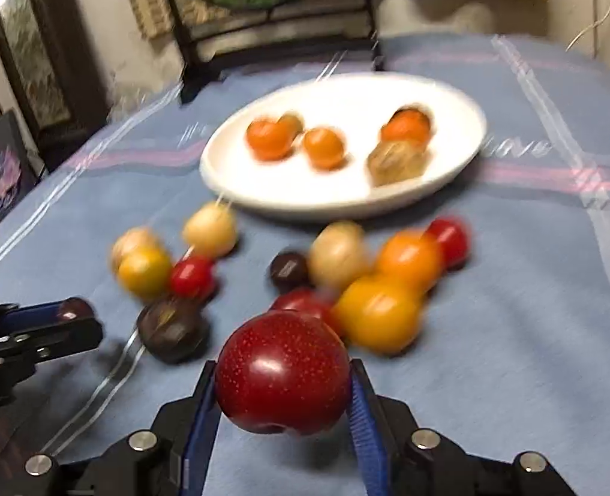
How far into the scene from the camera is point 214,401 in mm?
98

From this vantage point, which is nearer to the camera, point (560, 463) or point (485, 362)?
point (560, 463)

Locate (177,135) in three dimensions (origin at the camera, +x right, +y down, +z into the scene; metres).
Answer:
(-0.173, -0.158, 0.472)

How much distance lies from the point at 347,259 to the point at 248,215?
4.84 inches

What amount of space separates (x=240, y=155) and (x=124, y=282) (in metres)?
0.18

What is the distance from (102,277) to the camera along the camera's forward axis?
275 mm

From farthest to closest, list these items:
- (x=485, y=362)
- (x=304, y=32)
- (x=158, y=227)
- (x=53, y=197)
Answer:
(x=304, y=32) > (x=53, y=197) > (x=158, y=227) > (x=485, y=362)

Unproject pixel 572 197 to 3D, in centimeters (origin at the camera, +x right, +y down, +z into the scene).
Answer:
(20.8, -4.4, 23.0)

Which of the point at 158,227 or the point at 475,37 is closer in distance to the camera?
the point at 158,227

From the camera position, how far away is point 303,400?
0.306ft

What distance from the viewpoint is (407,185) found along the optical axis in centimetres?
22.6

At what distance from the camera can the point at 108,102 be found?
1.48 m

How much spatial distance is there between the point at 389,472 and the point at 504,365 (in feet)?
0.41

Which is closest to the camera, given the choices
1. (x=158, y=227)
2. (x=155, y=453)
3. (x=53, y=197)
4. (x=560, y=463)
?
(x=155, y=453)

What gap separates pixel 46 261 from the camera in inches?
12.62

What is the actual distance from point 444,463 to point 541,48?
715mm

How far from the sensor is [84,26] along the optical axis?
50.21 inches

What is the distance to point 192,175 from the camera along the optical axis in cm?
36.8

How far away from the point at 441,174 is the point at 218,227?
0.507ft

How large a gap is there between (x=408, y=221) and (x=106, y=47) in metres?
1.74

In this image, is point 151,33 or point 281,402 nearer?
point 281,402

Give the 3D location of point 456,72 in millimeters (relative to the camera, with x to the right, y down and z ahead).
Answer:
(214, -250, 448)

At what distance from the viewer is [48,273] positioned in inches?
11.88
